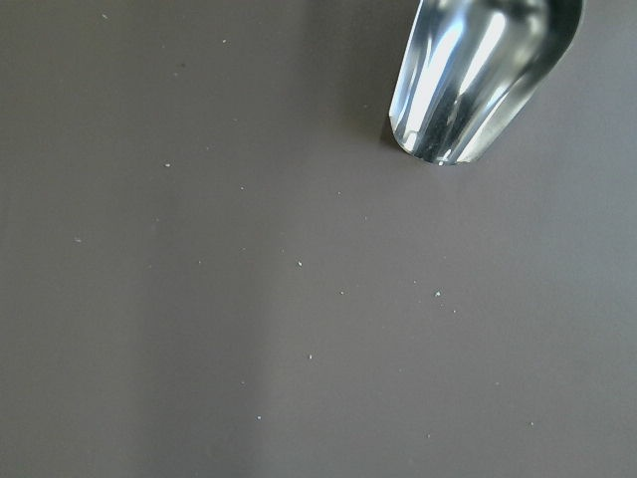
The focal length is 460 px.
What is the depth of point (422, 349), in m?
0.337
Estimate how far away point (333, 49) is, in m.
0.322
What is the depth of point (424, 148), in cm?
31.6
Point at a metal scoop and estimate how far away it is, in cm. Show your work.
Pixel: (479, 80)
Endpoints: (404, 52), (535, 89)
Apparent size = √((535 − 404)² + (89 − 52)²) = 136 px
Physical size ≈ 8.8 cm
Depth = focal length × physical size / apparent size = 460 × 8.8 / 136 = 29.8 cm
